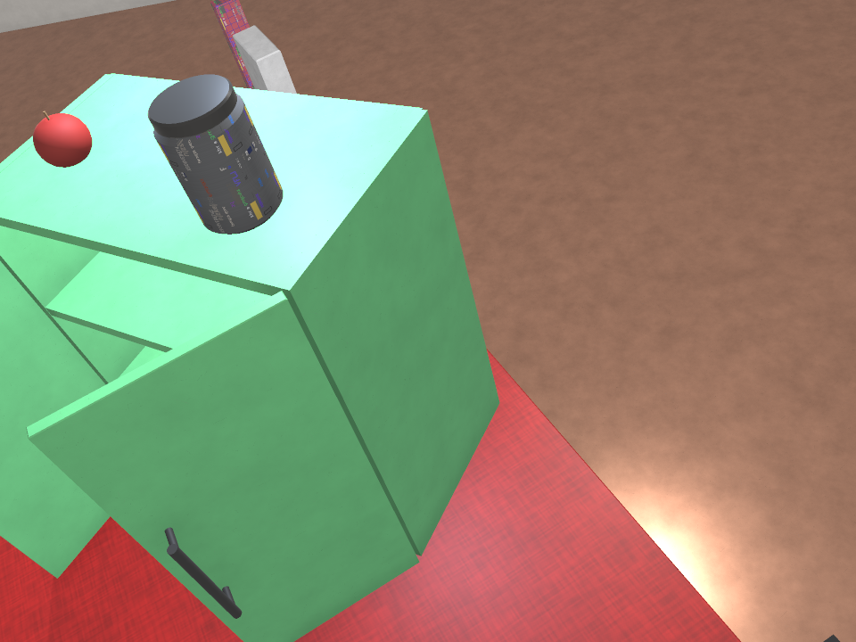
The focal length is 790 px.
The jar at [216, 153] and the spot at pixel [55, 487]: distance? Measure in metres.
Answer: 0.68 m
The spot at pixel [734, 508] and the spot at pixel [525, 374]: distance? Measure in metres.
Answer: 0.59 m
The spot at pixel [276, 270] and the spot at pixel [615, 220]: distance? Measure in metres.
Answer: 1.76 m
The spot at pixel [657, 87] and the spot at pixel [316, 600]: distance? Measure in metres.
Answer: 2.25 m
